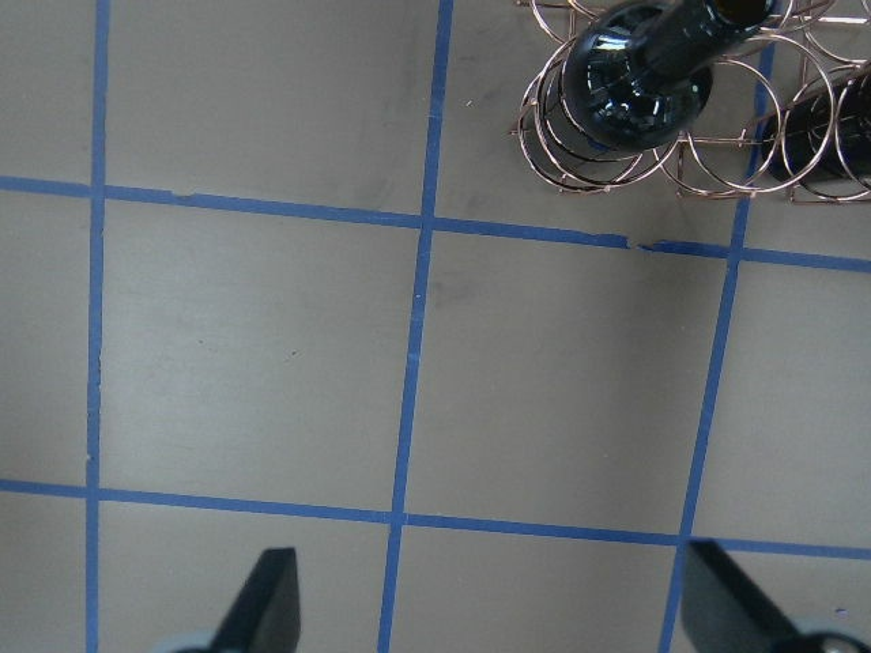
- the bottle at pixel x=636, y=71 side-to-side offset relative to the gripper (inches): 3.0 to the right
- required vertical TCP shift to the bottle at pixel x=636, y=71, wrist frame (inches): 6.3 up
- remaining stroke from the fingertips to the bottle at pixel x=636, y=71 (inches): 5.4
